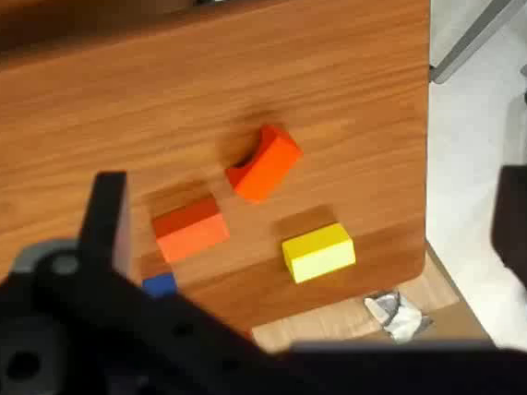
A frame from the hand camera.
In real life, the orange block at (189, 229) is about 6.1 cm long.
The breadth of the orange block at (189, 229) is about 4.0 cm.
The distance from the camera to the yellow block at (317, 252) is 63.9 cm.
